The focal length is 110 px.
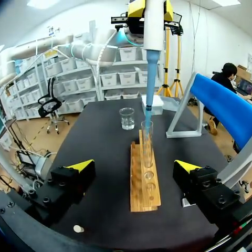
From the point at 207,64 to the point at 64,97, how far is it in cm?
350.8

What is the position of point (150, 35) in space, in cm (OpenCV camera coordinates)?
(2.7, -10.8, 9.7)

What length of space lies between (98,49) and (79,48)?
160mm

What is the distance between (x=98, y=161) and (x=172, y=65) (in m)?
2.35

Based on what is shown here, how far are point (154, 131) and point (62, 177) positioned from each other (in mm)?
443

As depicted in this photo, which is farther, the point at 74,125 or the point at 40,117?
the point at 40,117

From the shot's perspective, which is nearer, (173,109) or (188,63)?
(173,109)

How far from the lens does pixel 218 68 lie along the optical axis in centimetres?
180.7

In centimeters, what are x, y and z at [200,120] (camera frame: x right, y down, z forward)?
(29.4, -2.2, 36.8)

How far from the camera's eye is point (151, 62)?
0.12 metres

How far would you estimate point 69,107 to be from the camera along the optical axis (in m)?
2.06

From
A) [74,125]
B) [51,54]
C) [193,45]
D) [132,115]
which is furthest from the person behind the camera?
[193,45]

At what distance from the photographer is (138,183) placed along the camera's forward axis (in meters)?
0.28

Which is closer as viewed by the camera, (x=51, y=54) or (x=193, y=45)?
(x=51, y=54)

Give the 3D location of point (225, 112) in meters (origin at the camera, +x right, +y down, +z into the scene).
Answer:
(0.193, -0.025, 0.150)

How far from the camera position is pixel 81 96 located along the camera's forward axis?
7.004 ft

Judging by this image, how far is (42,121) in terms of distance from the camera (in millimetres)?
2224

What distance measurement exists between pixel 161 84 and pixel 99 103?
4.707 ft

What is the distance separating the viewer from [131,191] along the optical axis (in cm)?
26.6

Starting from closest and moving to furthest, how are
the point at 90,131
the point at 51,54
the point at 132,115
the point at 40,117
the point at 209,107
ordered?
1. the point at 209,107
2. the point at 132,115
3. the point at 90,131
4. the point at 51,54
5. the point at 40,117

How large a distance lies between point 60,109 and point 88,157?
2.26m

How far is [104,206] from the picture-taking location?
242mm

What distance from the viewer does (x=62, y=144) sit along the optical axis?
45.7 cm
